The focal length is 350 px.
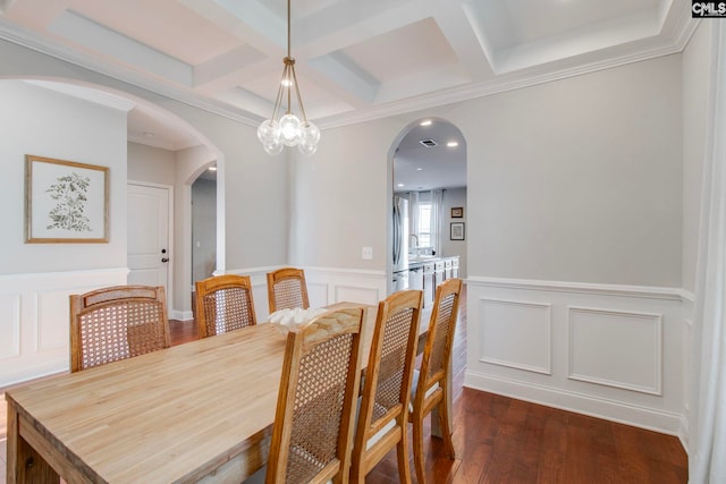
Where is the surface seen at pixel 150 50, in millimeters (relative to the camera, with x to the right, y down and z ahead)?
(-1607, -1448, 2629)

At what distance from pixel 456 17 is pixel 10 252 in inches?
157

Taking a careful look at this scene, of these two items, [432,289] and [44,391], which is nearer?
[44,391]

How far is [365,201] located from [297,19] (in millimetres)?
1746

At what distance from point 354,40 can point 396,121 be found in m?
1.23

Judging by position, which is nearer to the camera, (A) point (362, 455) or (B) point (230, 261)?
(A) point (362, 455)

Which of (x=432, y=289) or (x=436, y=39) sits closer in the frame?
(x=436, y=39)

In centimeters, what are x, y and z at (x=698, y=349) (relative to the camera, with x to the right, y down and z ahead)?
(161, 52, 167)

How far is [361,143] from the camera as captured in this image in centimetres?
363

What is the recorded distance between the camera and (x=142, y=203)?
493cm

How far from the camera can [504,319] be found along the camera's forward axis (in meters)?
2.92

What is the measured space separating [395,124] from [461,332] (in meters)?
2.76

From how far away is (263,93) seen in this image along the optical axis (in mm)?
3504

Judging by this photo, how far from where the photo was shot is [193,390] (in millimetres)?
1246

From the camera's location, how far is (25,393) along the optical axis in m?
1.20

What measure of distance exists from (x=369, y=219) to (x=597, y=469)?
2.55 m

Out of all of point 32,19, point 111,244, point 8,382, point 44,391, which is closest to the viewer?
point 44,391

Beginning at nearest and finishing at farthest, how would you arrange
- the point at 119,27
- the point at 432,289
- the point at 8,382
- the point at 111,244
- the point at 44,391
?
the point at 44,391 → the point at 119,27 → the point at 8,382 → the point at 111,244 → the point at 432,289

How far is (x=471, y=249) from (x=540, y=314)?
29.6 inches

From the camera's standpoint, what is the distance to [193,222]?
20.5ft

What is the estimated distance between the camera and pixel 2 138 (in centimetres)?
298

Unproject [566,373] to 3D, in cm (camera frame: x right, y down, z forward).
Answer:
(155, 100, 265)

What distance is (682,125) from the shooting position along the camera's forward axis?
2271 millimetres
